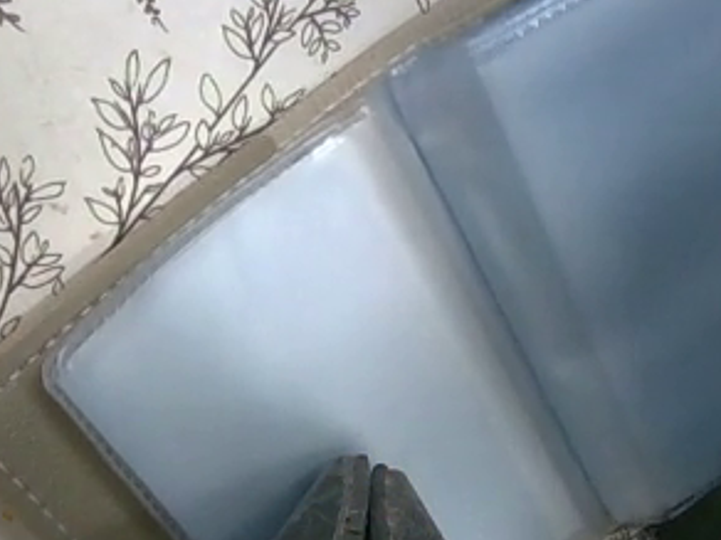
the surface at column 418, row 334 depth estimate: 15.3 cm.
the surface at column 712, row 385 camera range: 16.9 cm.
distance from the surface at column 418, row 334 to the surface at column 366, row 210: 2.2 cm.
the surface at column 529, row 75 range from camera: 14.6 cm.
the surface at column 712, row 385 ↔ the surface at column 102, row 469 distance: 10.5 cm.
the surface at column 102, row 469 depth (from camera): 13.2 cm.
